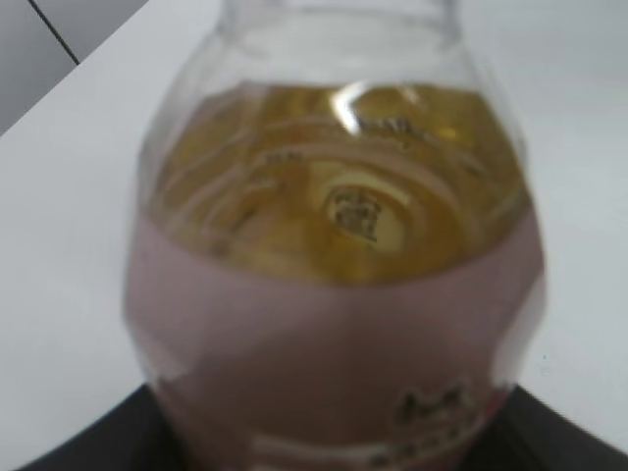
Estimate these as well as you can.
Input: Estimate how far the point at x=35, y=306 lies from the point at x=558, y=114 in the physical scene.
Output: 299mm
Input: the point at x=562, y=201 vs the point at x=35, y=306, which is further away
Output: the point at x=35, y=306
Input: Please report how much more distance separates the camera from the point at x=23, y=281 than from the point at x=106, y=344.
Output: 39mm
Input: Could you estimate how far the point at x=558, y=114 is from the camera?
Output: 258mm
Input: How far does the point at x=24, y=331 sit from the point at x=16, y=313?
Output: 14mm
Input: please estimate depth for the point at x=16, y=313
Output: 264mm
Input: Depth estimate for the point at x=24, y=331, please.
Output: 256mm
